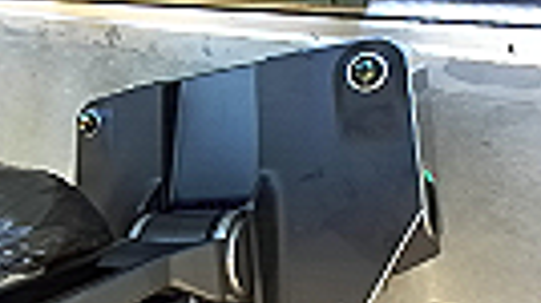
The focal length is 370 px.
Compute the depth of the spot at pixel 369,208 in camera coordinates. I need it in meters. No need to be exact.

It's 0.50 m away.

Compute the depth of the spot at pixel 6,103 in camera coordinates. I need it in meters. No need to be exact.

It's 1.27 m away.

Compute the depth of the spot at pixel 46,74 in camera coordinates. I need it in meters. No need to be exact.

It's 1.18 m away.

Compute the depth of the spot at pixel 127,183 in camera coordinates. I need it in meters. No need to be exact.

It's 0.66 m away.

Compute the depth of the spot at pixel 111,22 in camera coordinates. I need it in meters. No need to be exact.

It's 1.05 m away.

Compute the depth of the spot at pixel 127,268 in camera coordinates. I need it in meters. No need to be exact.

It's 0.39 m away.

